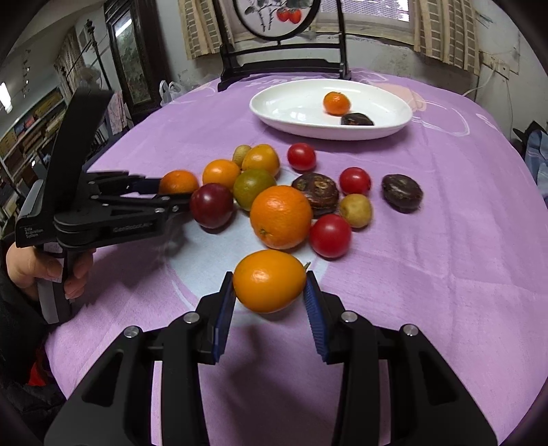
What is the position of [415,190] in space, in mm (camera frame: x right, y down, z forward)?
(126, -30, 152)

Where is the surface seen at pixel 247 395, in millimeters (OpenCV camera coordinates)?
(-15, 103, 96)

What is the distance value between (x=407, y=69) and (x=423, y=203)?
104.5cm

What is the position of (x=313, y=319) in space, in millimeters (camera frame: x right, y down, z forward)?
(20, 45, 91)

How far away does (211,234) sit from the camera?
17.9 centimetres

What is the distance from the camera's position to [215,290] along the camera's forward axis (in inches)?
5.73

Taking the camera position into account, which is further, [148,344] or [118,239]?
[118,239]

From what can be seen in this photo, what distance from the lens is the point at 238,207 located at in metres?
0.195

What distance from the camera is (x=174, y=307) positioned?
0.139m

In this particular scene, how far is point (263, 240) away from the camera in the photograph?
152 millimetres

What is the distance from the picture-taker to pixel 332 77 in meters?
0.446

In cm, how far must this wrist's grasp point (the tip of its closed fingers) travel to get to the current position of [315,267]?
3.5

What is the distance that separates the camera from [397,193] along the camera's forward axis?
155 mm

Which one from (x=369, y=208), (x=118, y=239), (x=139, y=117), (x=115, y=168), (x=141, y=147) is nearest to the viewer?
(x=118, y=239)

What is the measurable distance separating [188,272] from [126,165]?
28.1 centimetres

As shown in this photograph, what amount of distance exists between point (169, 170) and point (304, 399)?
0.292m

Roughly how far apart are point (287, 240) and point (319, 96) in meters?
0.335

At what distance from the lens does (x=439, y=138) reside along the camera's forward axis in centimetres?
22.3

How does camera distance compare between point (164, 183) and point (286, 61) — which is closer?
point (164, 183)

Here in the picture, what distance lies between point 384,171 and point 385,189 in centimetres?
4.8

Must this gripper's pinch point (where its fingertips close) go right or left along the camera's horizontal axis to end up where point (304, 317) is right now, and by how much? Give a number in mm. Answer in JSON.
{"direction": "right", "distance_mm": 20}

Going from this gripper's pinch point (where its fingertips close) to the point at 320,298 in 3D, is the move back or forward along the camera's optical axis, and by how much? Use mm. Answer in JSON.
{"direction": "back", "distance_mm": 40}

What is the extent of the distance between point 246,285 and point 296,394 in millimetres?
75

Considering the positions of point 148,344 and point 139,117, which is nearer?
point 148,344

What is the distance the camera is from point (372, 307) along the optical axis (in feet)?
0.391

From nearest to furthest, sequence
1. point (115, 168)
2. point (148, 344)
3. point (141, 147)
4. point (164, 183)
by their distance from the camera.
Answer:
1. point (148, 344)
2. point (164, 183)
3. point (115, 168)
4. point (141, 147)

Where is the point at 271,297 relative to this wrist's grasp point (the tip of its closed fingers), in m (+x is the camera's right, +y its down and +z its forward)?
(-0.001, -0.001, -0.032)
